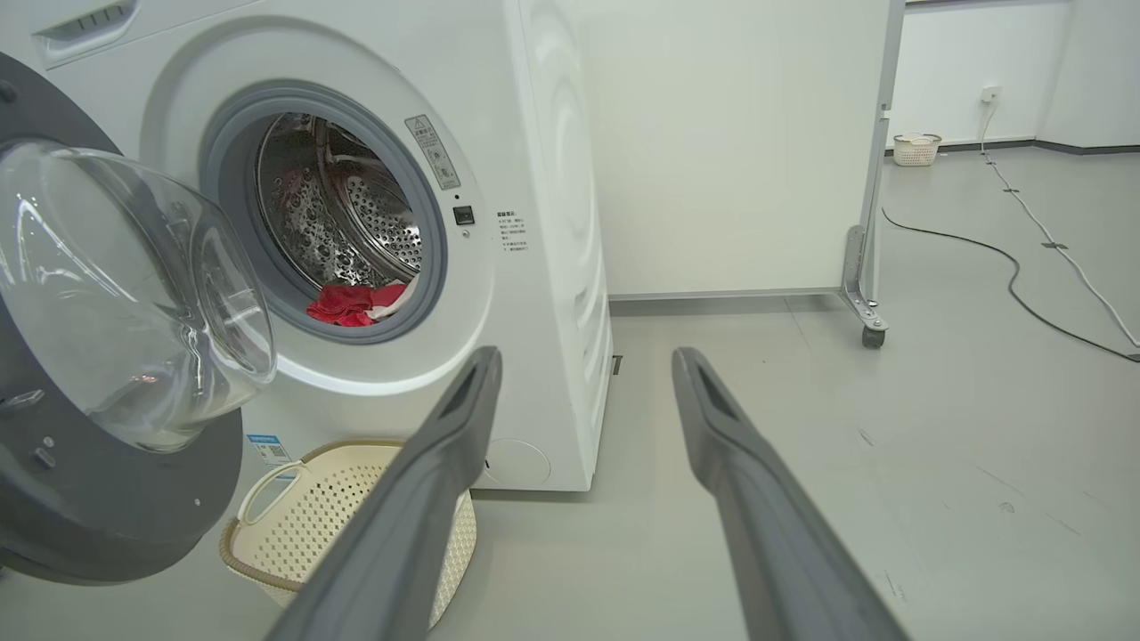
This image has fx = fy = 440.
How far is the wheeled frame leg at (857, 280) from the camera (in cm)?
98.8
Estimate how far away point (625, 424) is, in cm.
84.4
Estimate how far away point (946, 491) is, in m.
0.626
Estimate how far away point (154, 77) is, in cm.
45.5
